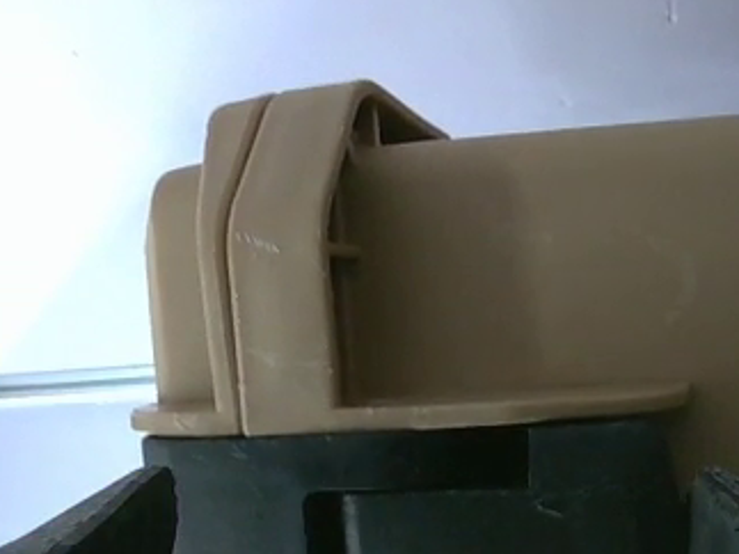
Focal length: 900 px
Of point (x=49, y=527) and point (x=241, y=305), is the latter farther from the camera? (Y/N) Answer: Y
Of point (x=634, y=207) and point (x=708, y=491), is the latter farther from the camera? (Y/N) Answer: N
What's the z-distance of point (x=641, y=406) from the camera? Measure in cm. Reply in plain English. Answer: Along the camera's viewing axis, point (x=641, y=406) is 14.9 centimeters out.
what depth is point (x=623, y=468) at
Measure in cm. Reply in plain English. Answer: Along the camera's viewing axis, point (x=623, y=468) is 14.3 centimeters out.
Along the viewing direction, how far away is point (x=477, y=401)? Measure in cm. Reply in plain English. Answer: As far as I can tell, point (x=477, y=401) is 15.5 centimeters from the camera.
